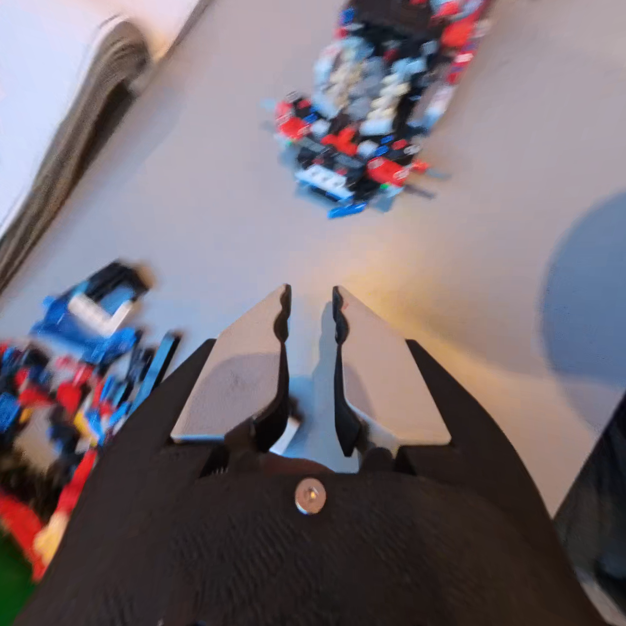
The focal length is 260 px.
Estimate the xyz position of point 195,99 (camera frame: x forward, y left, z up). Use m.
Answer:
(0.195, 0.088, 0.159)

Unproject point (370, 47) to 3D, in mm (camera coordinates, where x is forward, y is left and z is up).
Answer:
(150, -33, 152)

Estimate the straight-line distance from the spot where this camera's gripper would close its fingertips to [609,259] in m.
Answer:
0.19

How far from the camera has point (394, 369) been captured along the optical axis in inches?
3.24

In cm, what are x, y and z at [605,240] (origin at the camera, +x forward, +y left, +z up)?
(16.9, -18.8, 4.7)

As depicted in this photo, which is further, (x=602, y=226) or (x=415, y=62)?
(x=602, y=226)

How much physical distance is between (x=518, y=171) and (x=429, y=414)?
0.19 meters

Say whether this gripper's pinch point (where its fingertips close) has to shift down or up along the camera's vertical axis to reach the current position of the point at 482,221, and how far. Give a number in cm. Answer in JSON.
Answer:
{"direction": "up", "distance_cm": 4.6}

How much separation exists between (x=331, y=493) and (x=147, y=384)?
0.553 ft

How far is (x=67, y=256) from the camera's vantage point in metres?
0.19

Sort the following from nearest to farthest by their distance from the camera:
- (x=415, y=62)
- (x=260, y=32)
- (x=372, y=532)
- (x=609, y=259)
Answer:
(x=372, y=532) < (x=415, y=62) < (x=609, y=259) < (x=260, y=32)

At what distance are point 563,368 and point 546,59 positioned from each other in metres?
0.21

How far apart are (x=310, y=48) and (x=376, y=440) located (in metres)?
0.26

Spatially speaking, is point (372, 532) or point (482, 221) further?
point (482, 221)

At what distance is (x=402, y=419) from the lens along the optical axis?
0.07 metres

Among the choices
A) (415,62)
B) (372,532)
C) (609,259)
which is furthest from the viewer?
(609,259)

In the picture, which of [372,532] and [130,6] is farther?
[130,6]

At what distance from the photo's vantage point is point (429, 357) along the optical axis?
0.09 m

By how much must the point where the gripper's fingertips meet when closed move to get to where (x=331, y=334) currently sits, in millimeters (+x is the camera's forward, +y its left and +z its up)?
(24, -13, -29)

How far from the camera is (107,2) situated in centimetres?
19.8

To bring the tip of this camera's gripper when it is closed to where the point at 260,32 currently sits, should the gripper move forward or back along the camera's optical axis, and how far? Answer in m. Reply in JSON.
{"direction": "forward", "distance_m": 0.043}

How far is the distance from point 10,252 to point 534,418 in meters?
0.37

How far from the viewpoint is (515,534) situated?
48mm

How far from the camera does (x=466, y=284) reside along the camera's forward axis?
0.568 ft

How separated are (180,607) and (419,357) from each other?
0.08 metres

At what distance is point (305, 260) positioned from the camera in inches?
7.15

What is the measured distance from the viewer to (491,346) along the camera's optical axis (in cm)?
16.9
